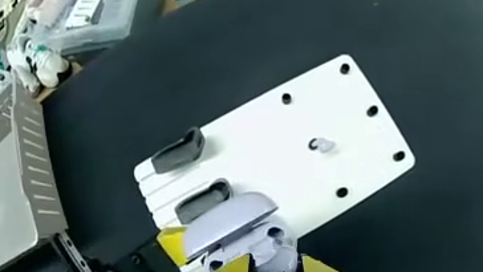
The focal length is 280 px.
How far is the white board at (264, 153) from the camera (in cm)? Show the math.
Physical size ~ 15.6 cm
Edge pixels: (240, 108), (307, 231)
Size in pixels = sqrt((307 - 240)**2 + (231 - 108)**2) = 140 px
Distance from the camera = focal length * physical size / size in pixels = 280 * 15.6 / 140 = 31.2 cm
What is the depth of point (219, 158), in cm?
30.5
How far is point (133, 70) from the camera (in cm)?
33.6
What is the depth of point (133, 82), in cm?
33.2
